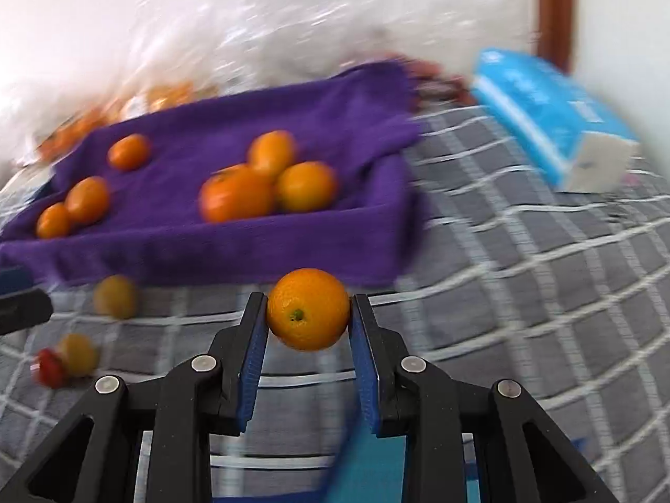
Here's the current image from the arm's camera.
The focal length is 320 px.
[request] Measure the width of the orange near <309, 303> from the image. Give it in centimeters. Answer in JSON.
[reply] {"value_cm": 2.8}
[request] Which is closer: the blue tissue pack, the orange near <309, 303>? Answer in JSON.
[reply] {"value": "orange"}
